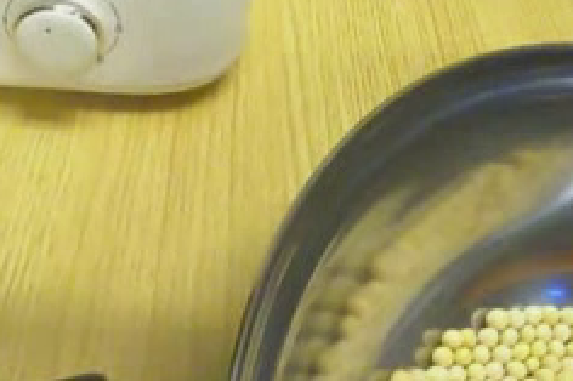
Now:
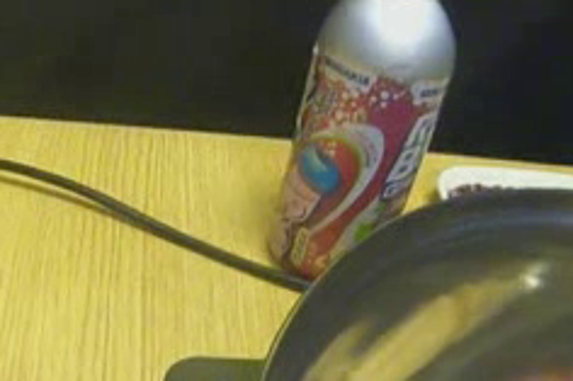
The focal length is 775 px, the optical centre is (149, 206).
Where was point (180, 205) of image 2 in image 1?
out of view
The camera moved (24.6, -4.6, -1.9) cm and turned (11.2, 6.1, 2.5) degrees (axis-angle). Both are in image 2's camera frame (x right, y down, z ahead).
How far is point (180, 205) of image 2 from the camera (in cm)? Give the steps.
Match in image 1: out of view, so can't triangulate
Depth by eye ≈ 41.0 cm
